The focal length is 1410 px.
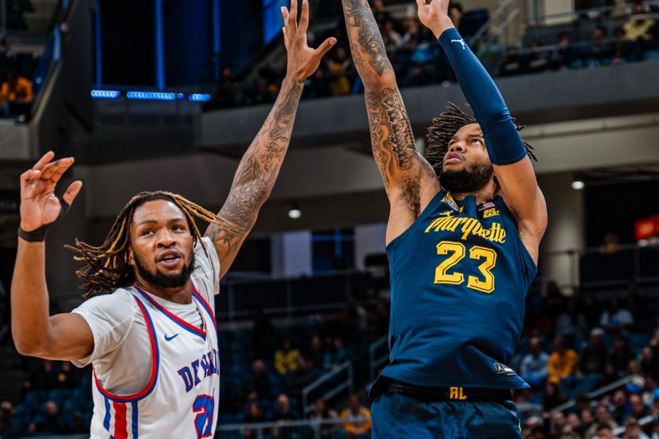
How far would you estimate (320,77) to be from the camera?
2269 cm

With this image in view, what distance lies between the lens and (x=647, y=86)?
20.5m

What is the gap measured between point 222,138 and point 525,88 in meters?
5.43

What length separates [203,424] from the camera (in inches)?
189

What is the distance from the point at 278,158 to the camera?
587 centimetres

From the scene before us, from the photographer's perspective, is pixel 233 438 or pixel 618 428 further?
pixel 233 438

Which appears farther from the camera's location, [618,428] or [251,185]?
[618,428]

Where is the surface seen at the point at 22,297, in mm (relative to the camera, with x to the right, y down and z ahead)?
(-883, 224, 4032)

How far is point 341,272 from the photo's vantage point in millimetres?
26786

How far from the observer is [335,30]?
2306 centimetres

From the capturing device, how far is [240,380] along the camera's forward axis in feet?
72.9

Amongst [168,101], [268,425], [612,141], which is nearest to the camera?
[268,425]

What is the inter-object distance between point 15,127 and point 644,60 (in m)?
9.71

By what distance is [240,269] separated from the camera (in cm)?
3431

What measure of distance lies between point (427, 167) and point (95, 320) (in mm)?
1612

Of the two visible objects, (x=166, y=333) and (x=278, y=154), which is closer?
(x=166, y=333)

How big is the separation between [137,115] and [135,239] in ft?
80.9

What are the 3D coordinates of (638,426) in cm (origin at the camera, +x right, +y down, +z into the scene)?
(323, 217, 1480)

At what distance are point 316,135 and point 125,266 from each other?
59.1 ft

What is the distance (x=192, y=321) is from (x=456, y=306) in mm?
928

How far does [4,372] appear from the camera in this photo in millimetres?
23626

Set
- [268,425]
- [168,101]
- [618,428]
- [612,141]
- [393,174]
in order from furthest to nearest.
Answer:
[168,101], [612,141], [268,425], [618,428], [393,174]

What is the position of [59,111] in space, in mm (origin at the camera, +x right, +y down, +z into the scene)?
(-4631, -1847, 24150)
